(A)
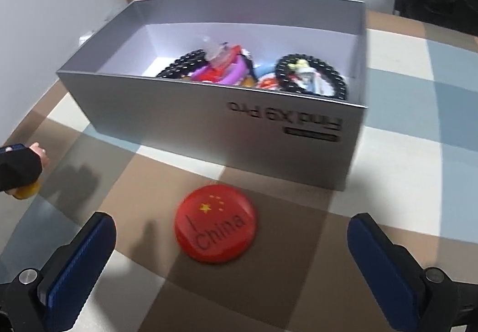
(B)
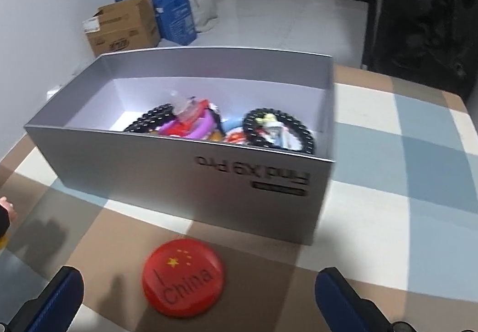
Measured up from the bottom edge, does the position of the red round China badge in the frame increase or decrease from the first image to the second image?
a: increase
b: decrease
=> b
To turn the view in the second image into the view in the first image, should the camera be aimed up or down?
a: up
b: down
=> b
